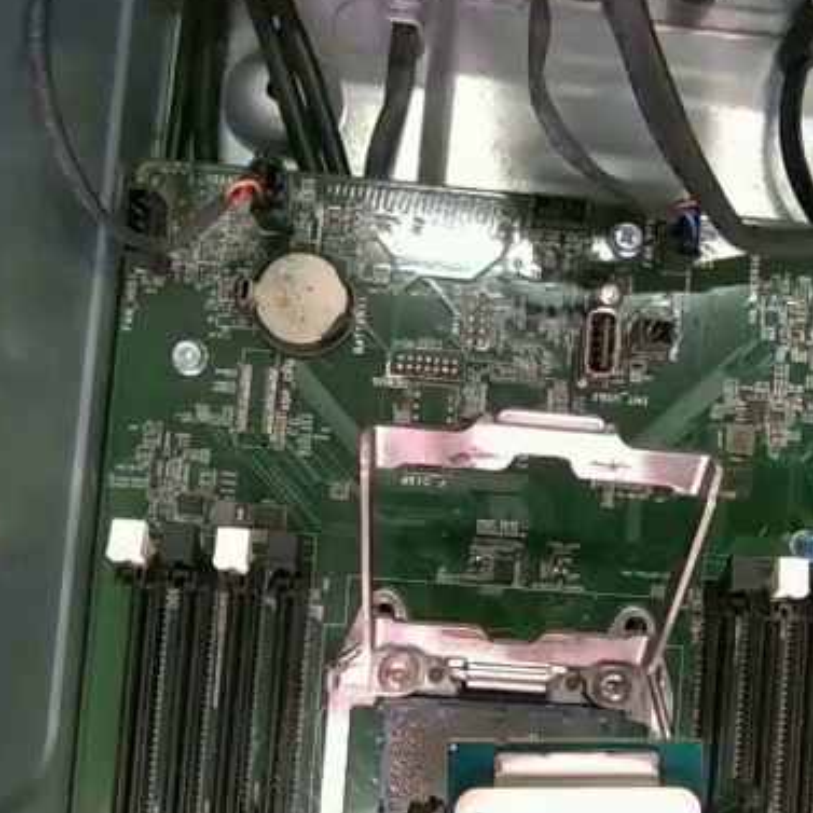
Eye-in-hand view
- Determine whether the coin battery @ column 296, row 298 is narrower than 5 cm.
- yes
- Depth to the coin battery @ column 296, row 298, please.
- 18.5 cm or so.
